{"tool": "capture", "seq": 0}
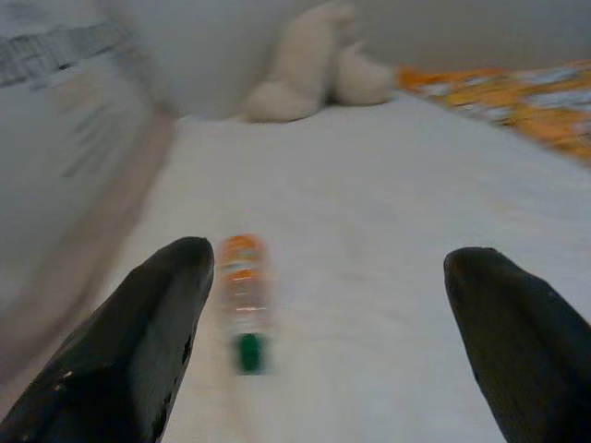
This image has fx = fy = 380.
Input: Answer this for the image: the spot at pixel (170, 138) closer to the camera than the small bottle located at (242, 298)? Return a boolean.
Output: false
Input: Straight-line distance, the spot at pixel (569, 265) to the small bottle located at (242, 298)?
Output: 37.7cm
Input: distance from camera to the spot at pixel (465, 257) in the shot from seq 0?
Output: 9.5cm
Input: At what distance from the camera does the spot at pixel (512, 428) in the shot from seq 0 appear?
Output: 7.3cm
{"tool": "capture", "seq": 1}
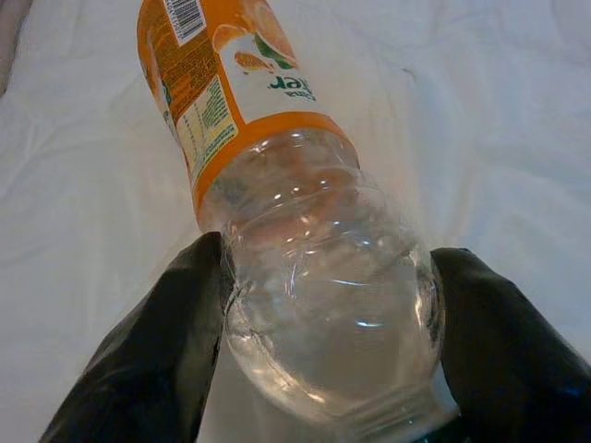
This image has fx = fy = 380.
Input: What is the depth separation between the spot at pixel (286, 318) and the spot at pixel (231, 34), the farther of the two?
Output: 3.2cm
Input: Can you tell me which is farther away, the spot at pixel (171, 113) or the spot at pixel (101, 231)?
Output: the spot at pixel (101, 231)
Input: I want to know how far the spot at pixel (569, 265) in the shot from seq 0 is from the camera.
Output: 43.7cm
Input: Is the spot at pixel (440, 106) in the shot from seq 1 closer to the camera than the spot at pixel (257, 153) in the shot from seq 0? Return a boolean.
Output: true
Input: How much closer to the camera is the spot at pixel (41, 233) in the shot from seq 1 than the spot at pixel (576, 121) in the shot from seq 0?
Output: 63.8cm
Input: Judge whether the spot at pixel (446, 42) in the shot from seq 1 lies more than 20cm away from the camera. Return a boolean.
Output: false
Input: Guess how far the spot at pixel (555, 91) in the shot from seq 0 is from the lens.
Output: 99.6cm
